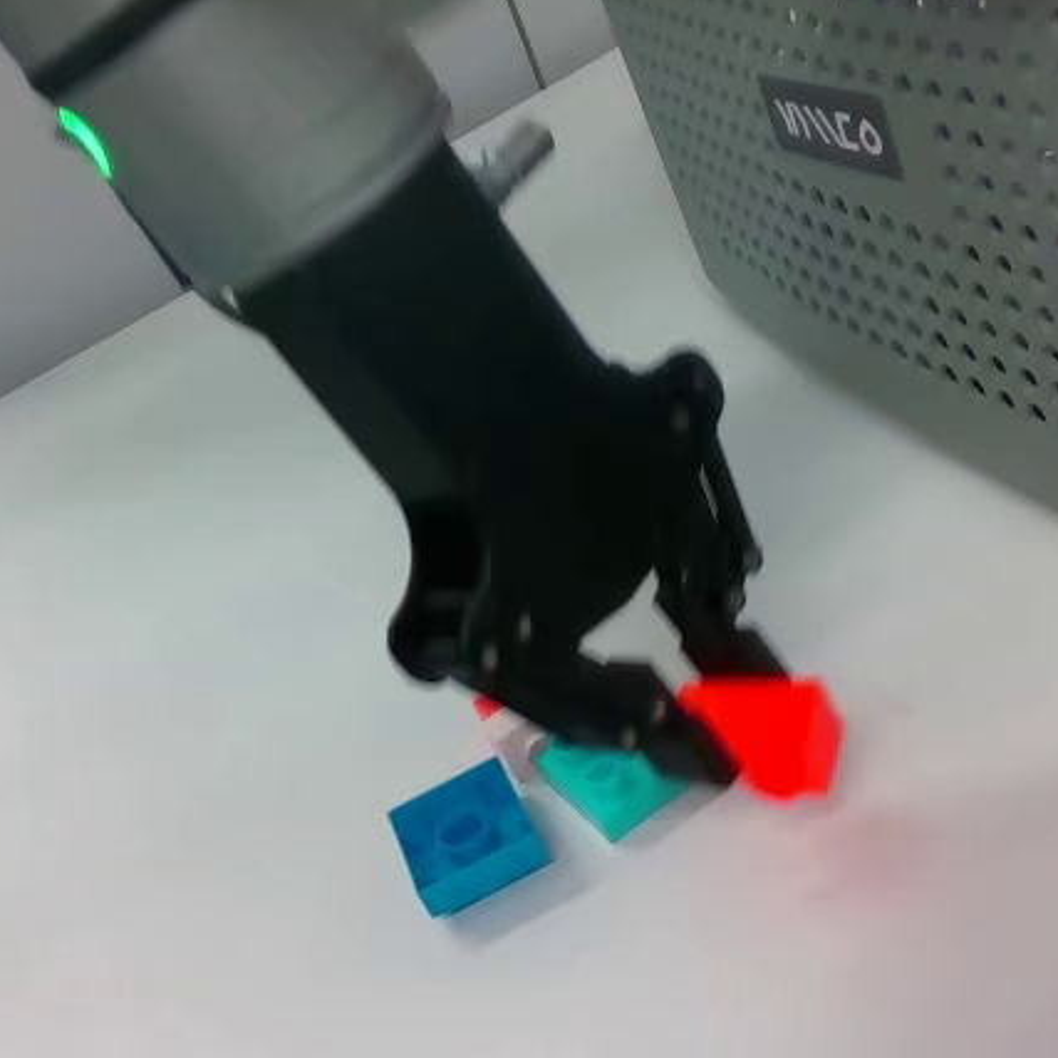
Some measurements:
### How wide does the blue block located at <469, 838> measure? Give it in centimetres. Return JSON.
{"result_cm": 3.3}

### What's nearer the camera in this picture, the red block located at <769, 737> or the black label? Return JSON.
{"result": "red block"}

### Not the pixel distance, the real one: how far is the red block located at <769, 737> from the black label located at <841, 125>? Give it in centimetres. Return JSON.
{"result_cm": 15.2}

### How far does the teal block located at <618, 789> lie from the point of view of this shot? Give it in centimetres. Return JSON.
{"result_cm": 35.4}

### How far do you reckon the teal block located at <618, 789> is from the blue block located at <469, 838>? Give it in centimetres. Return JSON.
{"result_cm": 3.8}

